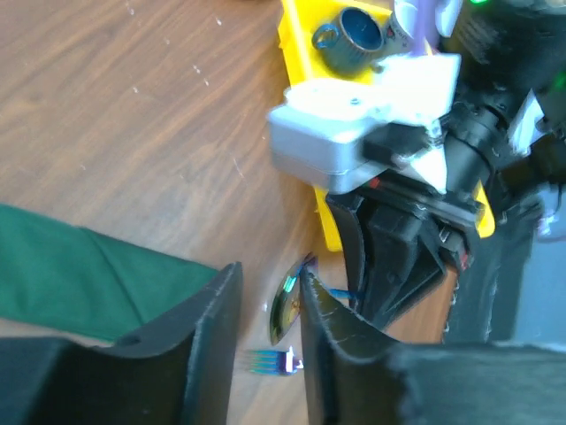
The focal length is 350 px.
Q1. Which has the larger depth value, the spot at x=365, y=158 or the spot at x=307, y=205? Reply in plain English.
A1. My answer is the spot at x=307, y=205.

Q2. Ranking the spot at x=150, y=308 and the spot at x=346, y=258 by distance from the camera, which comes out farther? Reply in plain English.
A2. The spot at x=150, y=308 is the farther one.

Q3. Estimate how far from the lens the spot at x=171, y=94 is. Give it in m. Roughly is fine. Reply in plain English.
A3. It's about 0.41 m away.

